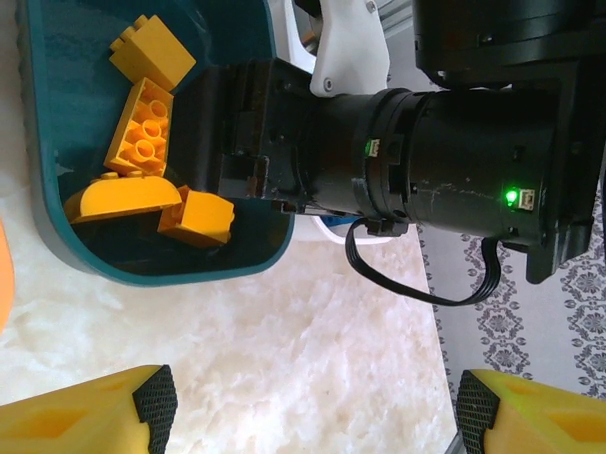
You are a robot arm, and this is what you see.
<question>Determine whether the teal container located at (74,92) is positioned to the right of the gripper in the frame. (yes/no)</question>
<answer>No</answer>
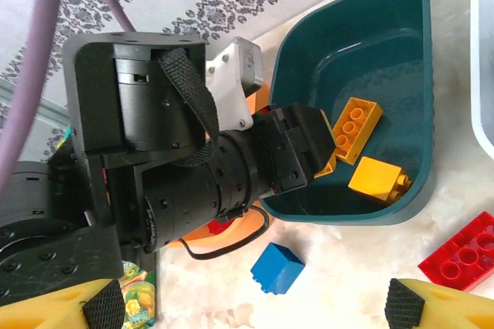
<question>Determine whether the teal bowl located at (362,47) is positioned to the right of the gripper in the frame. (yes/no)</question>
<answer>Yes</answer>
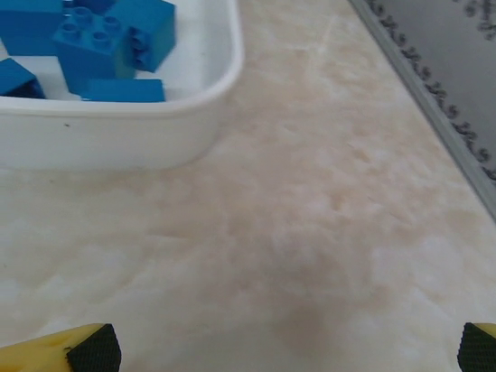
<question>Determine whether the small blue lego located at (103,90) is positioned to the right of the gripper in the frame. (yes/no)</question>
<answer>No</answer>
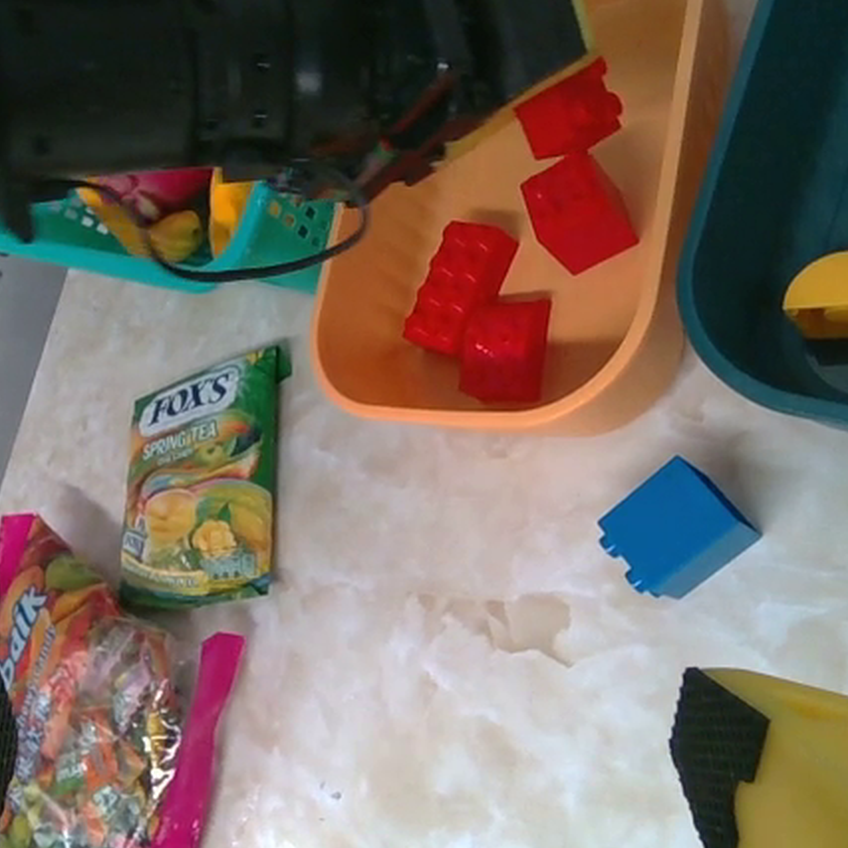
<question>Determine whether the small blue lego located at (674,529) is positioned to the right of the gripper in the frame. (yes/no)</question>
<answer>Yes</answer>
